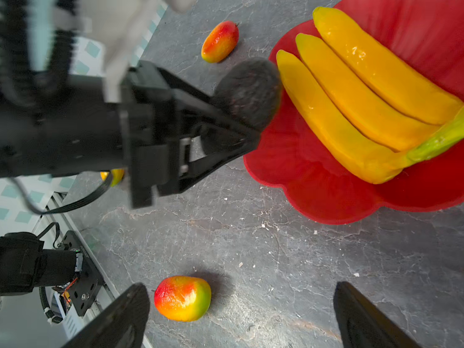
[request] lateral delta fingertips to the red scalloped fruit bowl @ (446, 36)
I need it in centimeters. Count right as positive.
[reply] 20.2
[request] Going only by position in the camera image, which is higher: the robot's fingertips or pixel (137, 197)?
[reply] pixel (137, 197)
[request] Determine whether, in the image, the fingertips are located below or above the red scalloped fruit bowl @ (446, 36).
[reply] below
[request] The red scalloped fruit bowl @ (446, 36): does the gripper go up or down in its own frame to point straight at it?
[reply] up
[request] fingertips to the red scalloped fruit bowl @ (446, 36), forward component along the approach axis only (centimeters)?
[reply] 17.6
